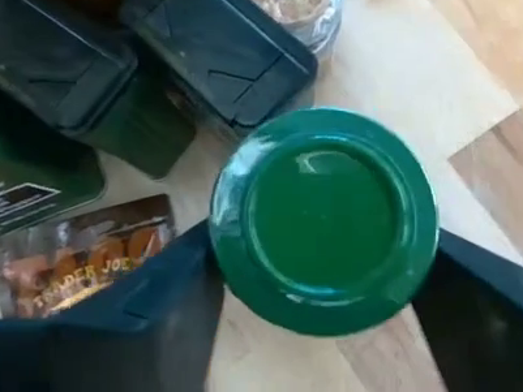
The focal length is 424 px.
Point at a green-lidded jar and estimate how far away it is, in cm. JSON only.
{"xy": [324, 216], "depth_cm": 8.1}
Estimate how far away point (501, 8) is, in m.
0.21
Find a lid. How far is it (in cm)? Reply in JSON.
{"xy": [244, 294], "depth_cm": 8.0}
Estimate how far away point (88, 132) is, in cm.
11.8
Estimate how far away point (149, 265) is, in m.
0.08
